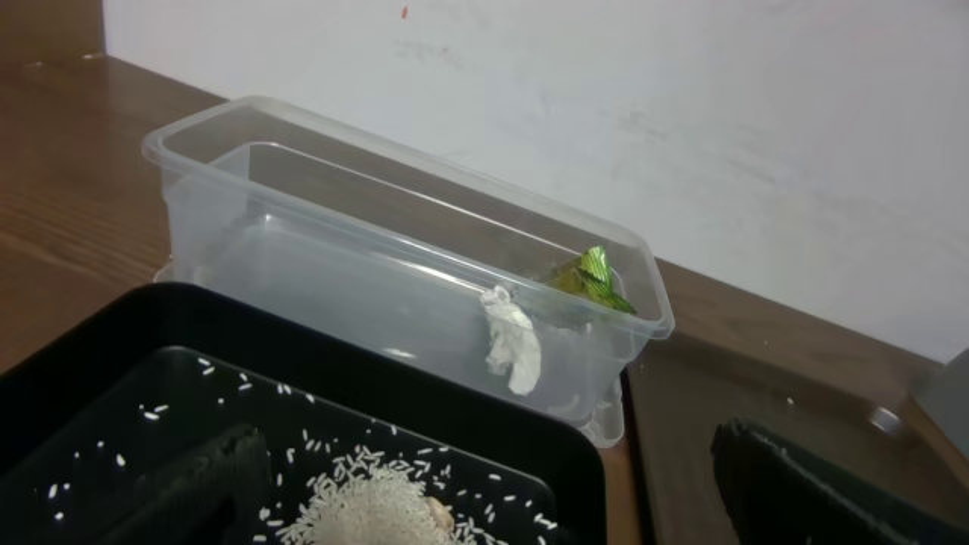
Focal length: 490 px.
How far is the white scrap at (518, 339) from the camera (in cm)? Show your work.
True size ≈ 2.7 cm
Endpoints: (490, 342), (536, 338)
Apparent size = √((536 - 490)² + (342 - 338)²) = 46 px
Depth = focal length · true size / apparent size = 490 · 2.7 / 46 = 28.8 cm
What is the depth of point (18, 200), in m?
0.34
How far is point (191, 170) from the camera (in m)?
0.26
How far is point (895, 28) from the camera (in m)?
0.47
